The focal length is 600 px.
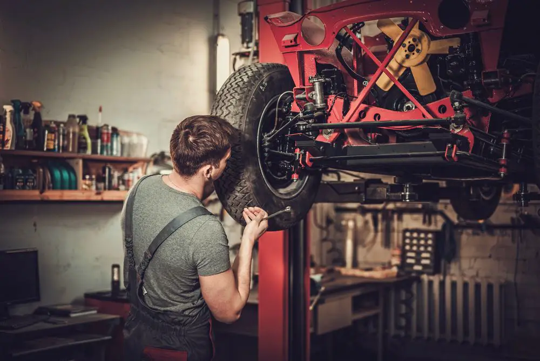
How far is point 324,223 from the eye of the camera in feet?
22.8

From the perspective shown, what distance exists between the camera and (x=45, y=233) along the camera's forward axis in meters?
4.49

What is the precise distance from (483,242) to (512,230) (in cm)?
31

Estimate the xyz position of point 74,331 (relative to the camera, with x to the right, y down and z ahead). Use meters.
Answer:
(-1.42, 1.09, 4.34)

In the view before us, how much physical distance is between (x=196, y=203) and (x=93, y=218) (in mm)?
3047

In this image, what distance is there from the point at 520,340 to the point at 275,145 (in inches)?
160

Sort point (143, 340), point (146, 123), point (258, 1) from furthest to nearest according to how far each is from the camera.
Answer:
point (146, 123) → point (258, 1) → point (143, 340)

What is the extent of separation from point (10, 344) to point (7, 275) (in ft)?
1.68

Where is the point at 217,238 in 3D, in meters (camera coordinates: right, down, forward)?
(-0.18, 0.20, 2.05)

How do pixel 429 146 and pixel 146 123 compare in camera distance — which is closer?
pixel 429 146

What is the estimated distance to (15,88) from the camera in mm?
4293

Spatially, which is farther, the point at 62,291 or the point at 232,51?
the point at 232,51

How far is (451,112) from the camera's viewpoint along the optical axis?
7.73ft

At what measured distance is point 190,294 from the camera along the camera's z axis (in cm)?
214

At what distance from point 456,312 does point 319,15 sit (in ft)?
14.2

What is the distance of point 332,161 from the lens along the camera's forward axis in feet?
7.95

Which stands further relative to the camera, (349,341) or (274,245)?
(349,341)

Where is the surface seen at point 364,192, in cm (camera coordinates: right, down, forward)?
(52, 7, 329)

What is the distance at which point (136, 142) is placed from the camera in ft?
16.8

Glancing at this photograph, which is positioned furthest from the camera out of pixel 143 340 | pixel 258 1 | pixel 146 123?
pixel 146 123

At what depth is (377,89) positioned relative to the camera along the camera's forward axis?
8.87ft

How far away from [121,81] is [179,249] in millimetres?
3465

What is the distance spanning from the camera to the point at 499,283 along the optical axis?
573cm
